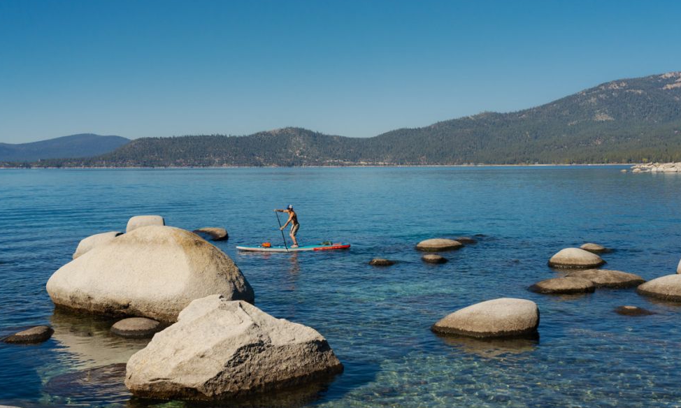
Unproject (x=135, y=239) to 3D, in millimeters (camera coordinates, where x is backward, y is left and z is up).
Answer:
(-19385, 7052, -1246)

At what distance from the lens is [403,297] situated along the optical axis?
22.1 m

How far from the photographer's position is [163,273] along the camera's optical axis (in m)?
18.3

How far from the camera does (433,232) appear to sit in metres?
43.1

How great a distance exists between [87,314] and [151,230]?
3735mm

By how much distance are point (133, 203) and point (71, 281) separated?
60.6 metres

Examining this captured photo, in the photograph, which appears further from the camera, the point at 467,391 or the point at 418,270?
the point at 418,270

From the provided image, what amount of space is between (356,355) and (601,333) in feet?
25.3

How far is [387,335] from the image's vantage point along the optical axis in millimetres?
17118

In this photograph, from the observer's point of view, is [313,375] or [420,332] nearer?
[313,375]

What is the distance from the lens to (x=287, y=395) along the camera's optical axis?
1277 centimetres

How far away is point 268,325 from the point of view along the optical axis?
13418 millimetres

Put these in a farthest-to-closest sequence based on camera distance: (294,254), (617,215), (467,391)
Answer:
(617,215) > (294,254) > (467,391)

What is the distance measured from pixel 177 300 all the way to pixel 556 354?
1134 centimetres

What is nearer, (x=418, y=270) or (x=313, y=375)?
(x=313, y=375)

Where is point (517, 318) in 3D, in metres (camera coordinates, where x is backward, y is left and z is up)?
(-16.83, -5.28, -3.44)

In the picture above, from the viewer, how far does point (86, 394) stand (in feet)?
41.9

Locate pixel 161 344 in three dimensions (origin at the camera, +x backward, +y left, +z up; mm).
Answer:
(-12926, 4125, -3227)

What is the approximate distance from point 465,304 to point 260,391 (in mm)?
10224

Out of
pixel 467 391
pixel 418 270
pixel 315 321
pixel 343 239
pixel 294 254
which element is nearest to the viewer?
pixel 467 391

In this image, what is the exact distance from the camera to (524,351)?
15.7 metres

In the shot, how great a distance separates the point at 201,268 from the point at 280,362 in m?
6.12

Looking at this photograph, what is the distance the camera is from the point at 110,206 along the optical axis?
71614 millimetres
